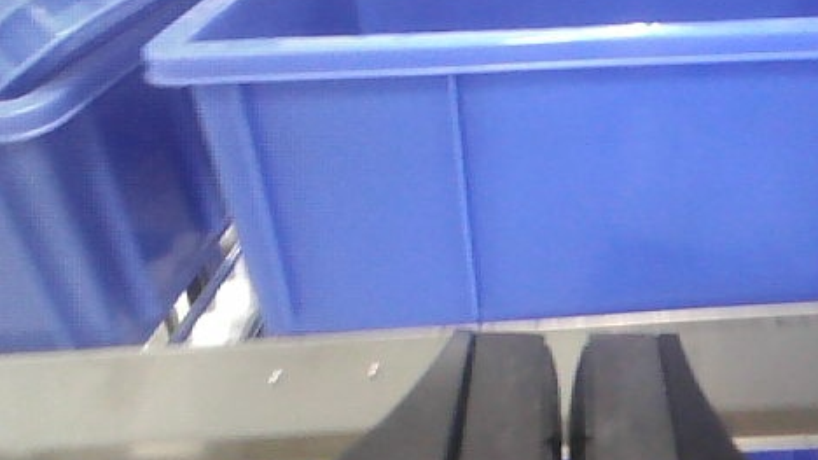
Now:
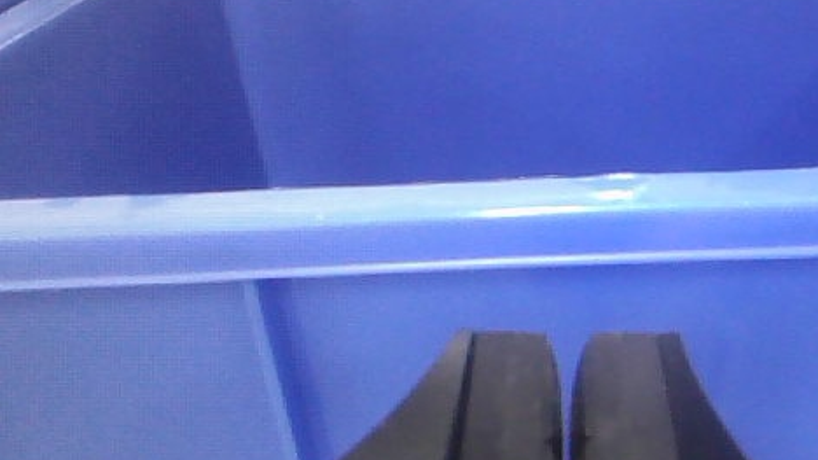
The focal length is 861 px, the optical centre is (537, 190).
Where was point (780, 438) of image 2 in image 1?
[719, 181]
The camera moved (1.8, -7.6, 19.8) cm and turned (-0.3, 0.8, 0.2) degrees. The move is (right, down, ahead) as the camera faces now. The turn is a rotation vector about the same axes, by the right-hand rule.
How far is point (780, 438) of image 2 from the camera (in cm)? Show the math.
Match in image 1: (719, 181)
Lens distortion: small
Corrected for the turn = (719, 181) rotated by (0.3, -0.8, -0.2) degrees = (706, 176)
Disparity in y = 176 - 438 = -262 px
Pixels from centre = 176 - 190 = -14 px
Depth = (focal length * move down - pixels from centre * move ahead) / disparity = (861 * (-7.6) - (-14) * 19.8) / (-262) = (-6543.6 - (-277.2)) / (-262) = -6266.4 / (-262) = 23.9 cm
